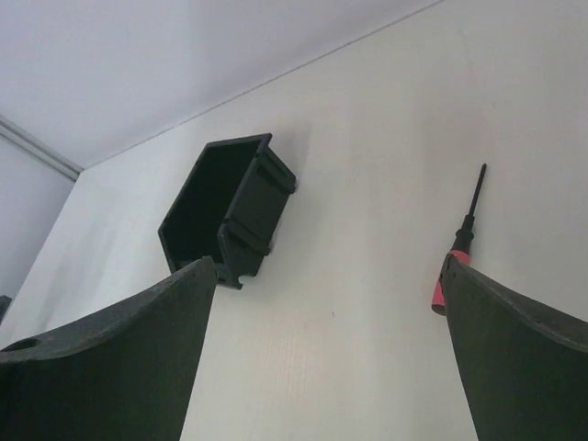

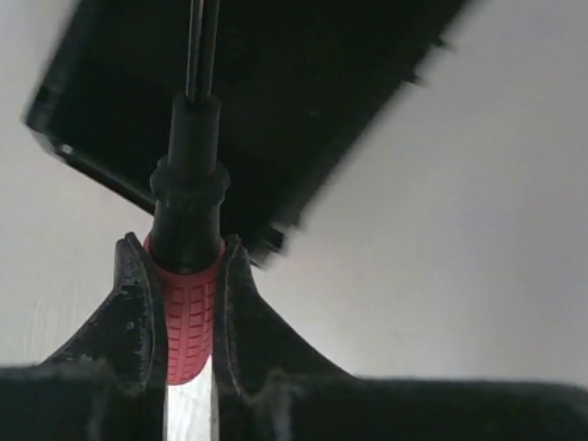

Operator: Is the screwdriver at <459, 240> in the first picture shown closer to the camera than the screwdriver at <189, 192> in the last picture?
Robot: no
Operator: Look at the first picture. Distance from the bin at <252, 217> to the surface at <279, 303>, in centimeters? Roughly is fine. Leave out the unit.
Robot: 10
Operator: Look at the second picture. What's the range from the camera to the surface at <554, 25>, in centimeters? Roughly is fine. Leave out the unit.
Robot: 26
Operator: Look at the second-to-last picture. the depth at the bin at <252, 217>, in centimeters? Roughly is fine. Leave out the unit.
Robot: 45
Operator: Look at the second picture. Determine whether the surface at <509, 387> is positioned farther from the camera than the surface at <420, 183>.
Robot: no
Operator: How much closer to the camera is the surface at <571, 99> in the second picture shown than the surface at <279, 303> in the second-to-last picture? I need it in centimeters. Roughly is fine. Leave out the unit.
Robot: 14
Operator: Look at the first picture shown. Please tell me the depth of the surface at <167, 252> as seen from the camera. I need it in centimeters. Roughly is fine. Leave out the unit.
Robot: 49
